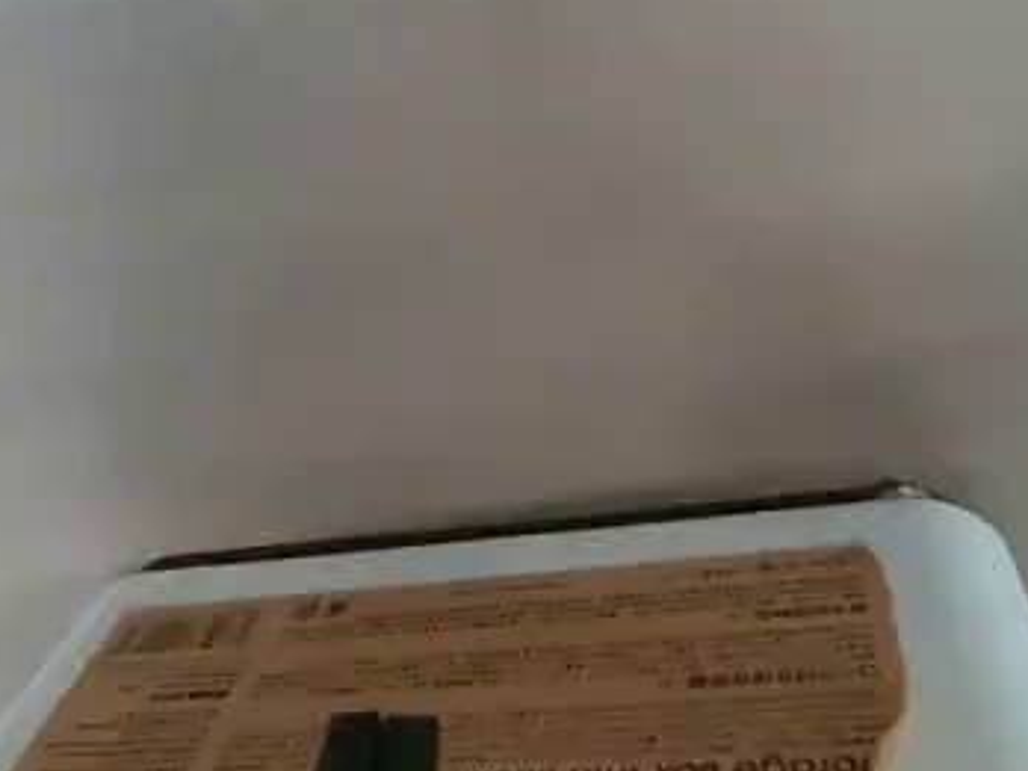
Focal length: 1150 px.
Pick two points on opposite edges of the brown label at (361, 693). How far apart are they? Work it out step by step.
True size ≈ 15.0 cm
Edges: (56, 705), (903, 673)
Size in the image = √((903 - 56)² + (705 - 673)²) = 848 px
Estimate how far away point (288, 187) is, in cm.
21.6
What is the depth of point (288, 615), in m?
0.229
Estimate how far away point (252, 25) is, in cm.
20.3
